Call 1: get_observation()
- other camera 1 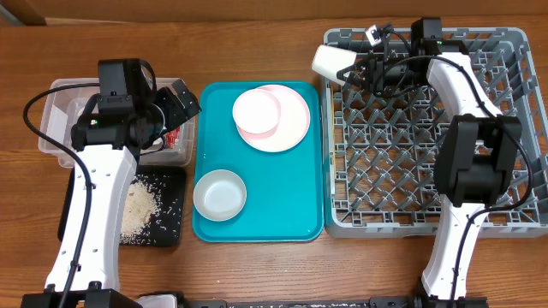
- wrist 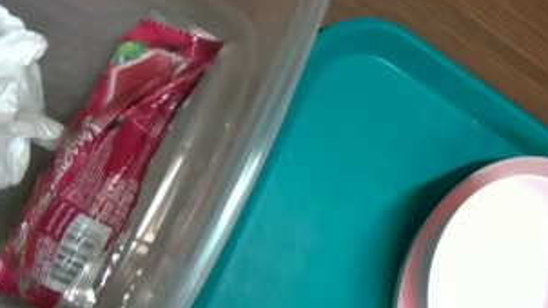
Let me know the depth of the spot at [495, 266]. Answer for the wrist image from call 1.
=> 0.325 metres, roughly.
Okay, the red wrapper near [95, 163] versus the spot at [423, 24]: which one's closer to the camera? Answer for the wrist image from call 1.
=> Pretty sure it's the red wrapper near [95, 163].
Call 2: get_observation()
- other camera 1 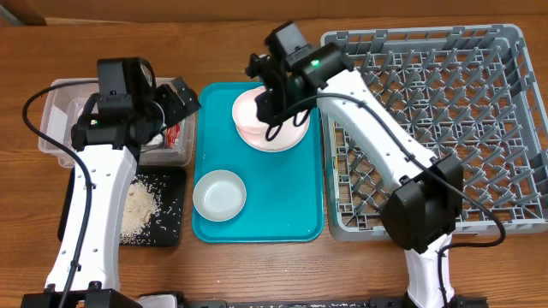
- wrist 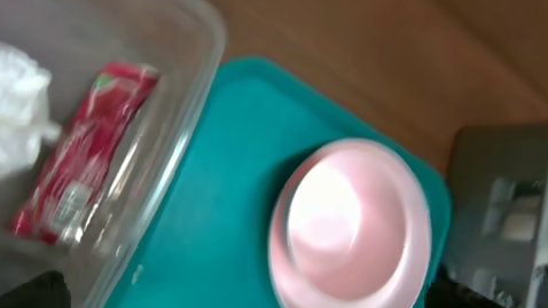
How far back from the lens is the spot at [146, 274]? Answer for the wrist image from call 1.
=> 0.269 metres, roughly.
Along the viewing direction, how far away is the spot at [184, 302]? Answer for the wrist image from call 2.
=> The spot at [184, 302] sits about 0.284 metres away.
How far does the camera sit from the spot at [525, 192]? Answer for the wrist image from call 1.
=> Estimated at 0.313 metres.
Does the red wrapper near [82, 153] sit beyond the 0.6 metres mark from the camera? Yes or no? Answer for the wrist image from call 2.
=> no
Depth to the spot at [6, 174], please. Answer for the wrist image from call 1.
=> Depth: 0.240 metres.
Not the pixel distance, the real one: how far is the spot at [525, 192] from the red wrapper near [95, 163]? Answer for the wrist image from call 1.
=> Around 0.221 metres, point to point.
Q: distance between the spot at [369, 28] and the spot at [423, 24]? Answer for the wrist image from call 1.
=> 0.049 metres
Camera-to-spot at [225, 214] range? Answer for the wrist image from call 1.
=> That's 0.187 metres.
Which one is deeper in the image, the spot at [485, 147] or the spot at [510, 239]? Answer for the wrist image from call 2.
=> Probably the spot at [485, 147].
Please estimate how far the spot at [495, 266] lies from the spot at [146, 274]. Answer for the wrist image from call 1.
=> roughly 0.194 metres
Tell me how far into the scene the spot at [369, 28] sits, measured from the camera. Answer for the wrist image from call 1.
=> The depth is 0.309 metres.
